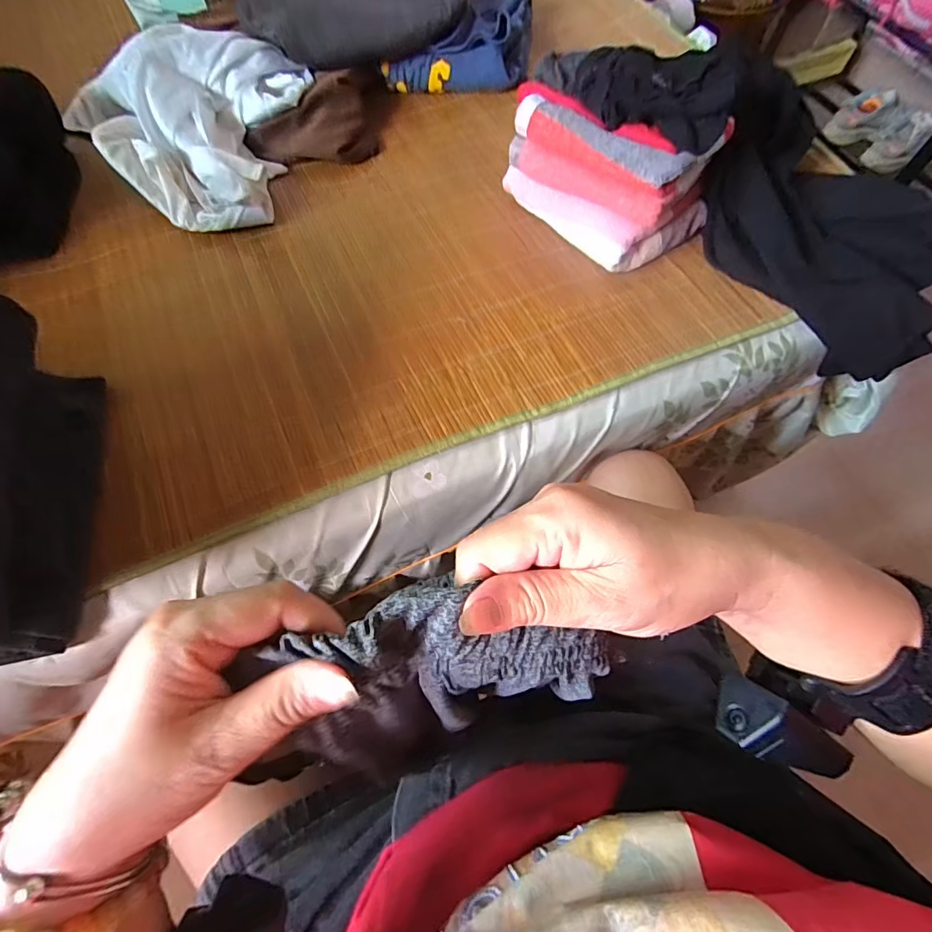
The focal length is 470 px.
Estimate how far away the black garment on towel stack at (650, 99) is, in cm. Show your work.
Endpoints: (533, 78), (737, 91)
Real size: about 20.8 cm
Size in pixels = sqrt((737 - 533)^2 + (91 - 78)^2) = 204 px
Depth = focal length * real size / size in pixels = 470 * 20.8 / 204 = 47.9 cm
